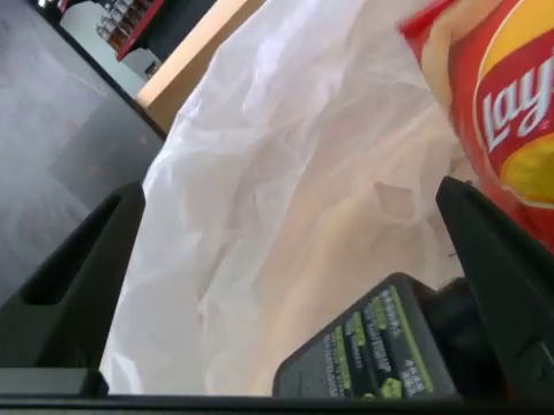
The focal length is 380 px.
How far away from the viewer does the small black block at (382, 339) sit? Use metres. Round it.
about 0.15 metres

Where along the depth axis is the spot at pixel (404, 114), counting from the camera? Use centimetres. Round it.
about 24 centimetres

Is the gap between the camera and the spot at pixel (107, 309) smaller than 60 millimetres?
no

